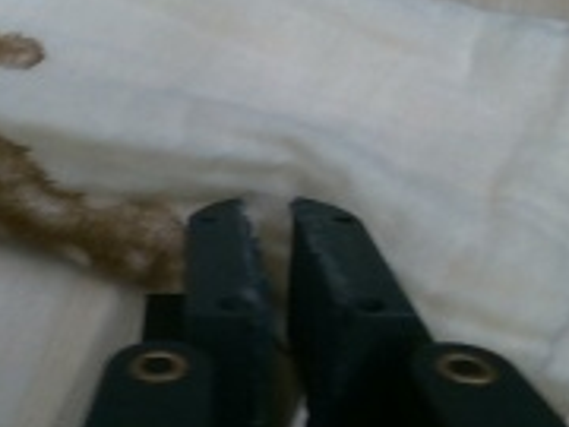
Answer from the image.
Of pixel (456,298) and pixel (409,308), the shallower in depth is pixel (409,308).
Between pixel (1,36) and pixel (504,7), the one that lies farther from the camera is pixel (504,7).
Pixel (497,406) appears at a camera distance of 66 mm.
